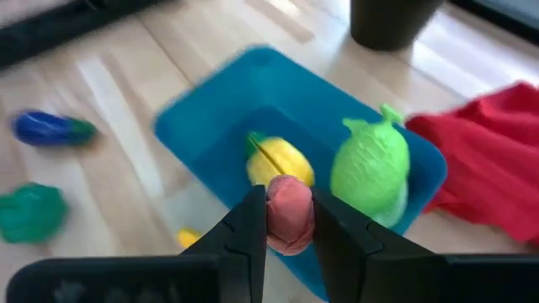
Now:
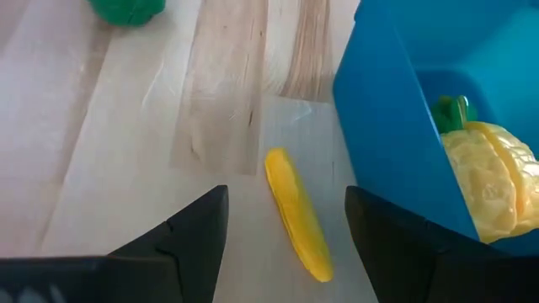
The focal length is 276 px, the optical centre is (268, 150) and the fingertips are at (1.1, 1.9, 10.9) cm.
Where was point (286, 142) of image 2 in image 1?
[186, 220]
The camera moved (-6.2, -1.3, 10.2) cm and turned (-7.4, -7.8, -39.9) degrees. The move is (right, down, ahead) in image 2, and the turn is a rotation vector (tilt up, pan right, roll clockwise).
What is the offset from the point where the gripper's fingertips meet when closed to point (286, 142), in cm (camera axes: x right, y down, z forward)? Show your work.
In image 1: (186, 220)
Lens distortion: small
Without the rotation = (186, 220) rotated by (7.4, 7.8, 39.9) degrees = (211, 131)
Shift in x = 211 - 286 = -75 px
Pixels from centre = 211 - 268 = -57 px
Depth = (focal length * move right - pixels from centre * move ahead) / shift = (276 * (-6.2) - (-57) * 10.2) / (-75) = (-1711.2 - (-581.4)) / (-75) = -1129.8 / (-75) = 15.1 cm
Right of the camera = (x - centre x) * depth / focal length = (286 - 268) * 15.1 / 276 = 1.0 cm
Down from the camera = (y - centre y) * depth / focal length = (142 - 150) * 15.1 / 276 = -0.4 cm
From the fingertips = (right, down, depth) - fingertips = (1.0, -0.4, 15.1) - (1.1, 1.9, 10.9) = (-0.1, -2.3, 4.2) cm
Between the fingers? no
